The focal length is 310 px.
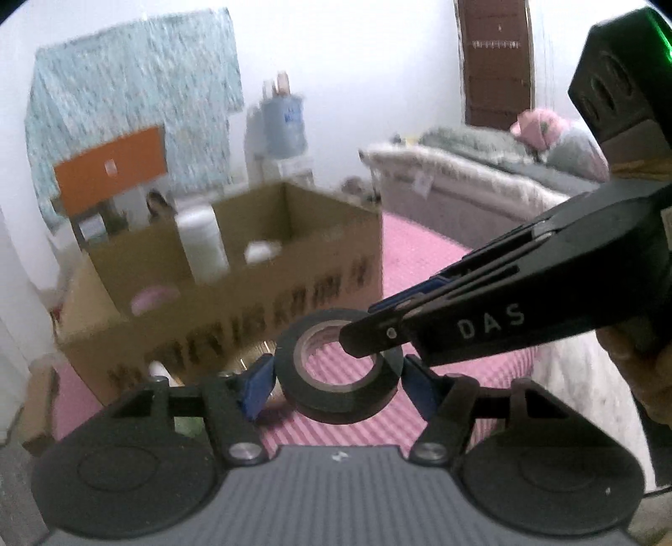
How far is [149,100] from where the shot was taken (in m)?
1.298

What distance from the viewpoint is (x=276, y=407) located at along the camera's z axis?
22.5 cm

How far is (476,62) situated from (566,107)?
1.016m

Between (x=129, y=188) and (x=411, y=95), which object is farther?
(x=411, y=95)

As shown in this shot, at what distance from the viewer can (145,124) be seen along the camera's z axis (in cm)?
135.2

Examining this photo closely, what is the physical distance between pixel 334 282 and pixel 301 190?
175 millimetres

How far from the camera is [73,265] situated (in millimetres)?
1353

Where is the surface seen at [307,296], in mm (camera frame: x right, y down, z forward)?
(-28, 8, 283)

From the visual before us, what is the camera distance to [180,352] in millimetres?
229

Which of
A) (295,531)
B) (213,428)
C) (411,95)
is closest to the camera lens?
(295,531)

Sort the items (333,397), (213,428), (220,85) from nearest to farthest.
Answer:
(213,428) → (333,397) → (220,85)

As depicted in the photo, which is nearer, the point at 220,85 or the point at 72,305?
the point at 72,305

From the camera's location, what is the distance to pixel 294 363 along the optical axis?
145 mm

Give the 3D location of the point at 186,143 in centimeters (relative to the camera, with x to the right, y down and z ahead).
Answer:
(-88.9, -84.4, 155.4)

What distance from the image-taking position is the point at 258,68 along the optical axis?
1.566 m

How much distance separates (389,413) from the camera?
23.5 centimetres

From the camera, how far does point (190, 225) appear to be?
1.128ft

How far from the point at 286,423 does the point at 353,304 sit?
141mm

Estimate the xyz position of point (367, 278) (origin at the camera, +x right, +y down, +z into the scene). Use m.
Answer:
(0.030, -0.010, 0.322)

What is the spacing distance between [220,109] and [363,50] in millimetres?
1178

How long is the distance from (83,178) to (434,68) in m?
2.846

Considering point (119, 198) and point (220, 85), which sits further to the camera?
point (220, 85)

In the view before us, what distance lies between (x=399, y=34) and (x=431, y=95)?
2.184 feet
